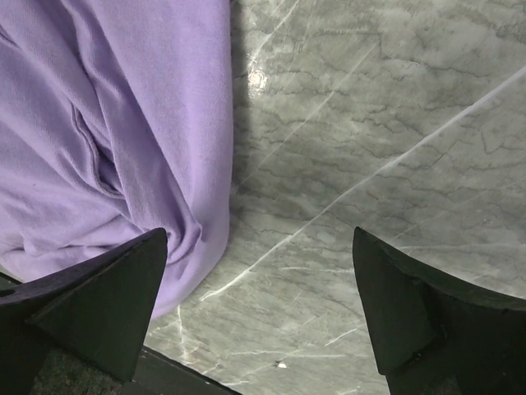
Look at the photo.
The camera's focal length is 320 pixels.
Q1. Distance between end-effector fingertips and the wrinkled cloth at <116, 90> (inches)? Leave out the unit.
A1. 3.8

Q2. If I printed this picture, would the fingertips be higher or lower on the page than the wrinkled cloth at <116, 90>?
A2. lower

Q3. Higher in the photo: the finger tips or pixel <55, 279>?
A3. the finger tips

